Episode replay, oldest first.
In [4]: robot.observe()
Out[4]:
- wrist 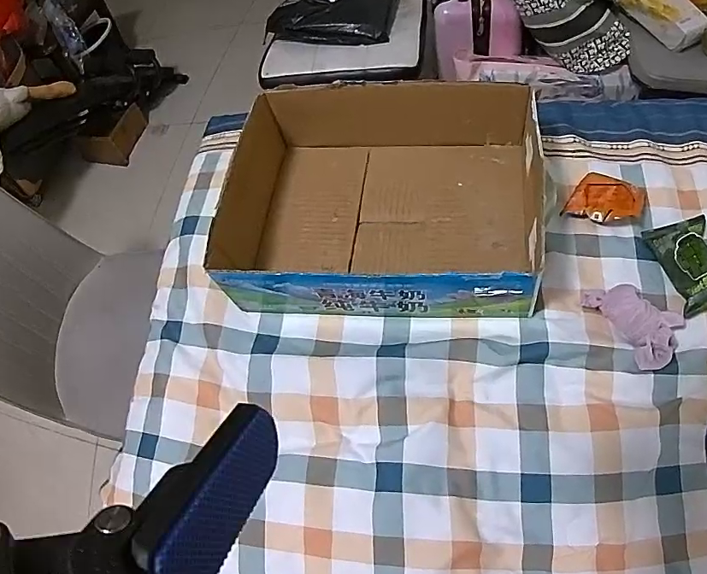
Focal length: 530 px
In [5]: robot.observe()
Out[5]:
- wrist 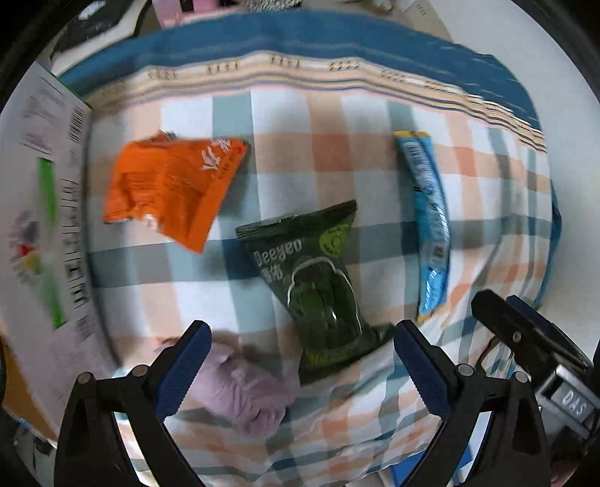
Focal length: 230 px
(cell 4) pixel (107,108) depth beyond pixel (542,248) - 1.421 meters.
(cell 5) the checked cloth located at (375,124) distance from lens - 0.160 meters.
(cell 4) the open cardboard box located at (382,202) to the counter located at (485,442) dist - 0.310 meters.
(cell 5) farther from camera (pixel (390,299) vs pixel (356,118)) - Pixel (390,299).
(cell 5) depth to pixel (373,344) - 0.189 meters.
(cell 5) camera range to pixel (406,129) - 0.166 meters.
